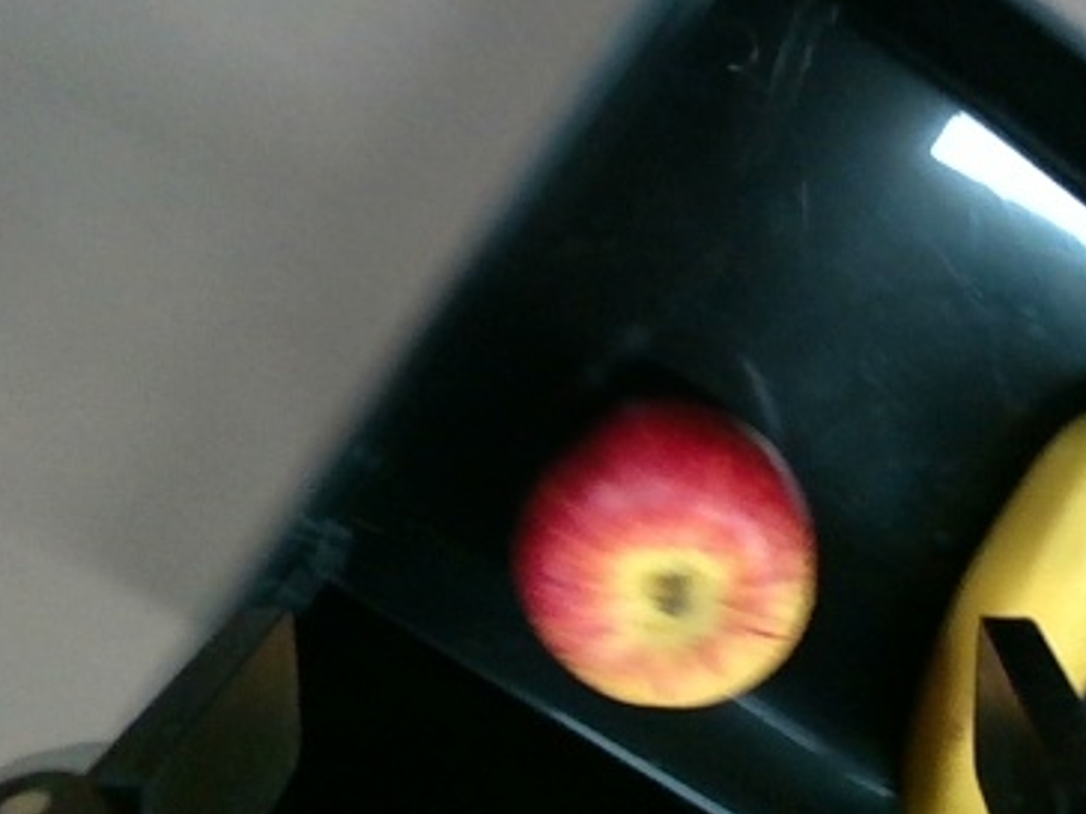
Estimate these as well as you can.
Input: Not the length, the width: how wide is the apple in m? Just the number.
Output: 0.071
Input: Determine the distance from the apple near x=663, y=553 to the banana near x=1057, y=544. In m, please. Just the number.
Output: 0.111
